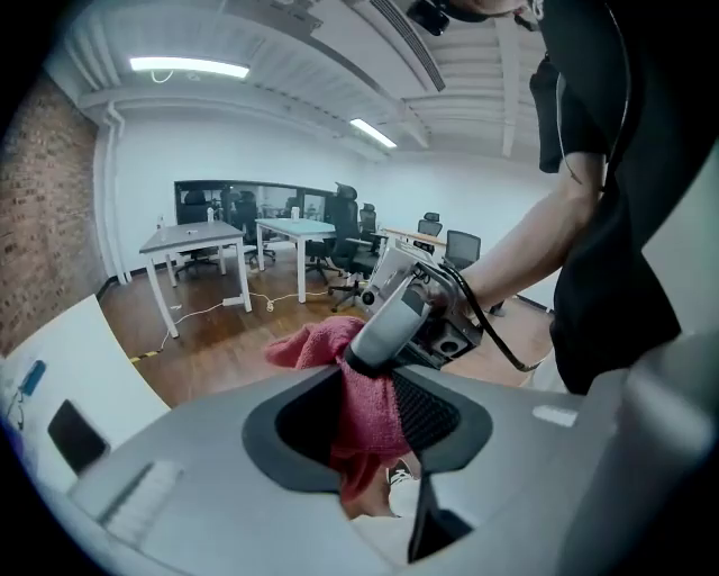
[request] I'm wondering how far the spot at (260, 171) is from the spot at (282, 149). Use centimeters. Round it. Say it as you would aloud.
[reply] Sixty-three centimetres
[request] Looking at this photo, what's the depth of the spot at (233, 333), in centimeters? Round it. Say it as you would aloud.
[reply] One hundred eighteen centimetres
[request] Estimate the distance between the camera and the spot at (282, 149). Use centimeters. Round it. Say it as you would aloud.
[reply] Two hundred sixty-three centimetres
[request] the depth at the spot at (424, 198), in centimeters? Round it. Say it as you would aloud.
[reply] Three hundred forty-seven centimetres
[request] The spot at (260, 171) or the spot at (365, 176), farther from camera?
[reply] The spot at (365, 176)
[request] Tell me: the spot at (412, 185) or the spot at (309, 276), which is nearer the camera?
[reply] The spot at (309, 276)
